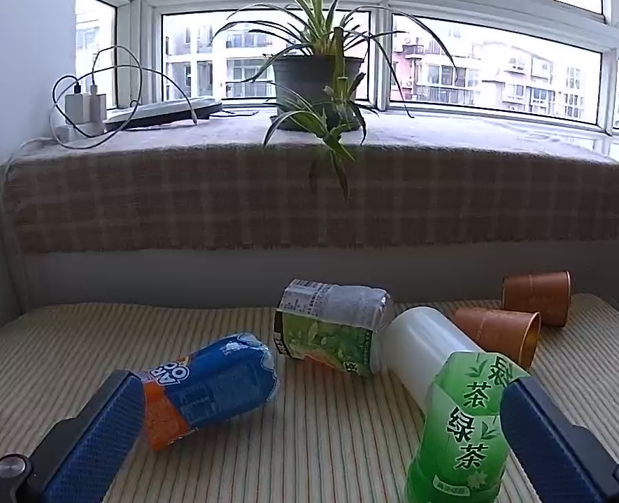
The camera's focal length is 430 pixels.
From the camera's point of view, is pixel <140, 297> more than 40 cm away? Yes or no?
yes

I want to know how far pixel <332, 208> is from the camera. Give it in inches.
Pixel <332, 208> sits about 21.2 in away.

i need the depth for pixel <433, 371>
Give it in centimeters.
I'd say 33.3 cm.

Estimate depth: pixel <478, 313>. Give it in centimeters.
Roughly 42.3 cm from the viewpoint.

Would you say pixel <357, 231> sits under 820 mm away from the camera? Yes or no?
yes

